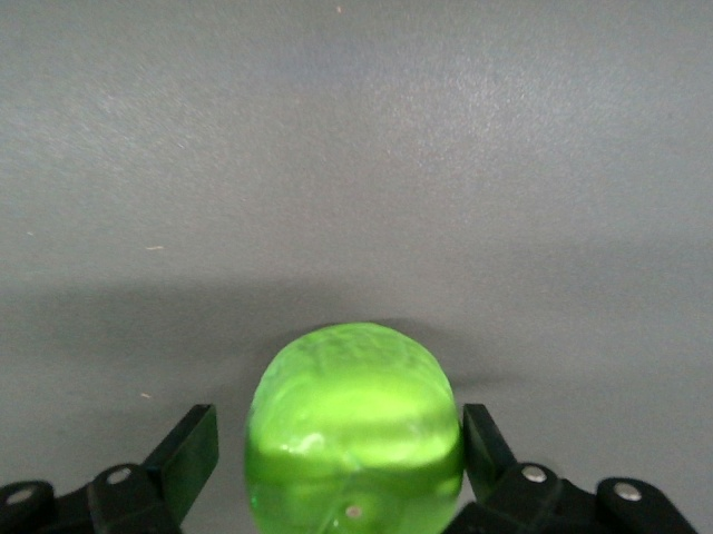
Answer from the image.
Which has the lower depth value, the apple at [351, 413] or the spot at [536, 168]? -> the apple at [351, 413]
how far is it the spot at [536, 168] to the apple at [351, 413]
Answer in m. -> 0.117 m
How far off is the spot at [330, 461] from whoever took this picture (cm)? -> 11.6 cm
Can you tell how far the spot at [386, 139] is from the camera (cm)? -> 16.4 cm
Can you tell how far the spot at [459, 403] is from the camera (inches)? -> 7.0 in
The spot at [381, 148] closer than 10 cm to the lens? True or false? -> false
